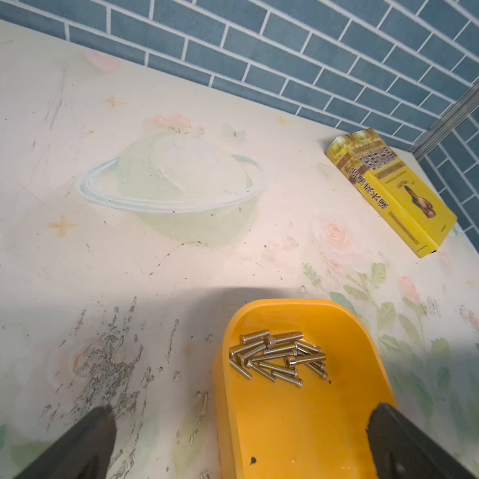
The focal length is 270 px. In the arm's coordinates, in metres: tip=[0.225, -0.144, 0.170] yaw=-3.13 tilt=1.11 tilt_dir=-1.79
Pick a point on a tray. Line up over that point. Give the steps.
Tray: pixel (301, 424)
Where the gripper would land: (159, 433)
Error right in the picture ≈ 0.137 m
Error up in the picture ≈ 0.007 m
Picture right, in the arm's axes = (cos(yaw), sin(yaw)) = (cos(-3.13), sin(-3.13)) = (-1.000, -0.012)
Picture up, in the arm's axes = (-sin(yaw), cos(yaw)) = (0.012, -1.000)
Move = error right * picture right + error up * picture up = 0.137 * (-1.000, -0.012) + 0.007 * (0.012, -1.000) = (-0.137, -0.009) m
Goal = tip + move = (0.225, -0.144) + (-0.137, -0.009) = (0.088, -0.153) m
Length of the move = sqrt((-0.137)^2 + (-0.009)^2) = 0.137 m
Lined up to begin with (within 0.02 m)? 0.137 >= 0.02, so no
